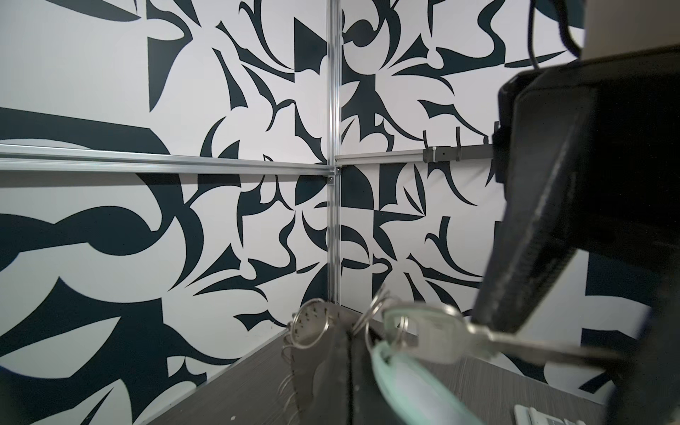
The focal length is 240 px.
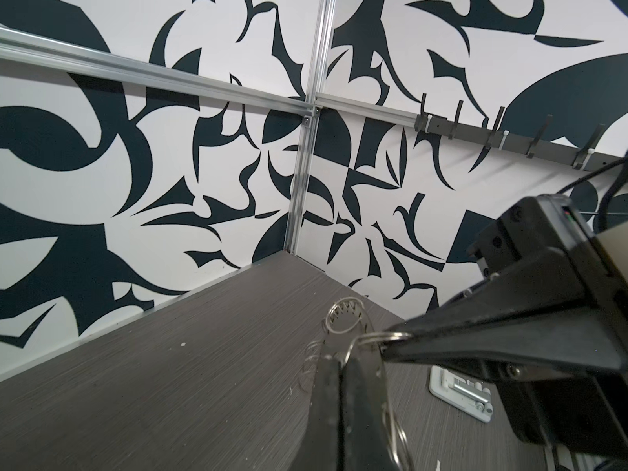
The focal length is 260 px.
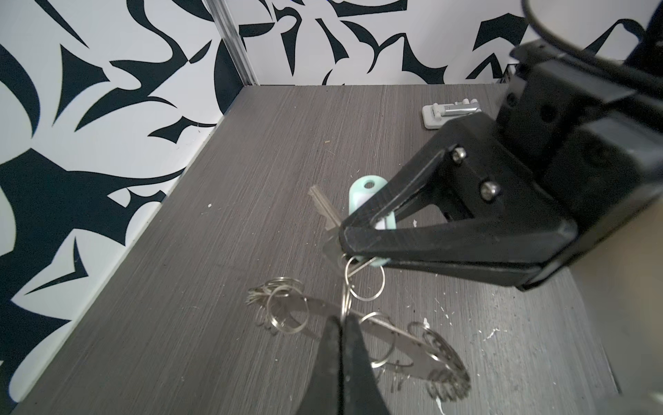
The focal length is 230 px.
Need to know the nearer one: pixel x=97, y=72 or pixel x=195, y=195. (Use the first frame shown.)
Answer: pixel x=97, y=72
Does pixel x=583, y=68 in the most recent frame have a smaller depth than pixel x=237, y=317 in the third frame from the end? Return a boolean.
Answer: true
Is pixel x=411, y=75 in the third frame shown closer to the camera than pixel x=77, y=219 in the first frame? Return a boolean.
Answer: false
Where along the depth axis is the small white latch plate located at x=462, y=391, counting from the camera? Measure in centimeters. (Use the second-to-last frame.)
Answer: 47.9
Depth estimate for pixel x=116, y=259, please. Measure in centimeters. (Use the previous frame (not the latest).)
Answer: 51.0
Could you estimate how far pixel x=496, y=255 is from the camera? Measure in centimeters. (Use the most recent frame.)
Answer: 8.6
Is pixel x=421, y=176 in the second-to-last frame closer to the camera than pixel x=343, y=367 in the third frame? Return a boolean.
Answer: false
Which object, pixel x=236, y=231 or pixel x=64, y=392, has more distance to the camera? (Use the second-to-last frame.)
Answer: pixel x=236, y=231
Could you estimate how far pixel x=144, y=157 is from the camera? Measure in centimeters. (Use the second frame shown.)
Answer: 48.6
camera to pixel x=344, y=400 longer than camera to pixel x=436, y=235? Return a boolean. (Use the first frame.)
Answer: false
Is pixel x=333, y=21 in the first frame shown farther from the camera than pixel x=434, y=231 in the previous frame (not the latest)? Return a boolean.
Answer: true
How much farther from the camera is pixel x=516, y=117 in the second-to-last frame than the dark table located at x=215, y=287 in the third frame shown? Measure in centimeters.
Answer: 12.1
